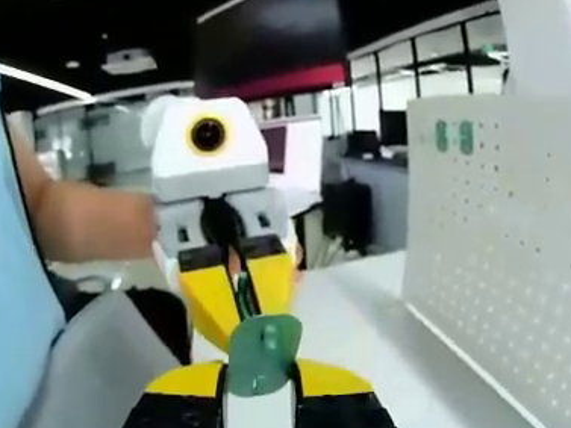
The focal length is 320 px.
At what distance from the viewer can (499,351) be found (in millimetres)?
326

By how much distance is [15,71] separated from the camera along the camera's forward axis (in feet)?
9.329

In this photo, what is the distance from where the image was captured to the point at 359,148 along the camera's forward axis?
3.030 meters

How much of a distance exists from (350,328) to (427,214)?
22.9 centimetres

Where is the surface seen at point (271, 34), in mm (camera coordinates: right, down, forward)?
(-29, -483, 762)

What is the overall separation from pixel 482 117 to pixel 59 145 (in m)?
5.643

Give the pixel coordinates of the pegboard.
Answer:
(556, 277)

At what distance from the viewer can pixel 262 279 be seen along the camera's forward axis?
13.8 cm

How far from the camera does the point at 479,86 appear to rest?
126.18 inches

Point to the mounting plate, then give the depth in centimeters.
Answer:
[264, 353], 10.6 centimeters

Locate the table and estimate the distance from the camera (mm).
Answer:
[374, 338], 483 mm

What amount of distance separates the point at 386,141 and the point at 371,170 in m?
0.607

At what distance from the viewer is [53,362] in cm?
21.3

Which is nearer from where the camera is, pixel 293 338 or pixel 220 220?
pixel 293 338

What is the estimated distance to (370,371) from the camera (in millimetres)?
409

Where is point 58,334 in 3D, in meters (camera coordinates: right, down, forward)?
(-0.228, 0.126, 0.249)

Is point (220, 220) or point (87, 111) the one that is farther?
point (87, 111)

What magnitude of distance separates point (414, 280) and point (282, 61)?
2.014 feet

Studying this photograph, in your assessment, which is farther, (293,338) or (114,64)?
(114,64)

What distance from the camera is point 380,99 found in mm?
4736
